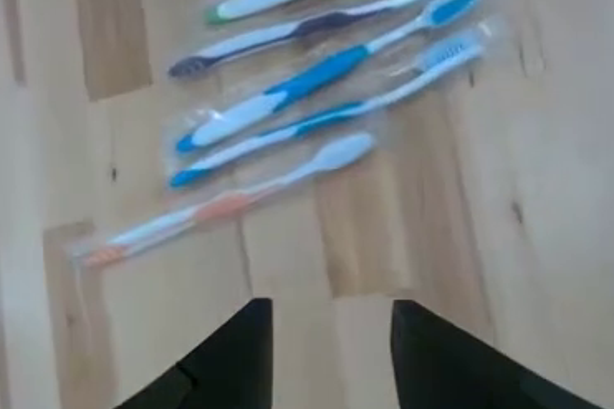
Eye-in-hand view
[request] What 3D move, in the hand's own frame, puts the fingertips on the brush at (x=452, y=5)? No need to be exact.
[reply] The displacement from the fingertips to the brush at (x=452, y=5) in the end-effector frame is 8 cm to the right, 7 cm up and 21 cm forward.
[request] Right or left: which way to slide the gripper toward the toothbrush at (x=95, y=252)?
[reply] The toothbrush at (x=95, y=252) lies to the gripper's left.
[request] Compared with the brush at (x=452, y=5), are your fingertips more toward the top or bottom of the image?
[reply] The fingertips are closer to the bottom edge than the brush at (x=452, y=5).
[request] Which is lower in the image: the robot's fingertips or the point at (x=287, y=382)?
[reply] In the image, the point at (x=287, y=382) appears lower than the robot's fingertips.
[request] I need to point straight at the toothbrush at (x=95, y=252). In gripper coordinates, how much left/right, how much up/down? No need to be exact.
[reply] To line the gripper up with the toothbrush at (x=95, y=252) in its own frame, it should move 13 cm to the left and 7 cm down.
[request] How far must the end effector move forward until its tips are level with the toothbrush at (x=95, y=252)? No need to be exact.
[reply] Along the tool axis, the toothbrush at (x=95, y=252) sits beyond the tool tip by 21 cm.
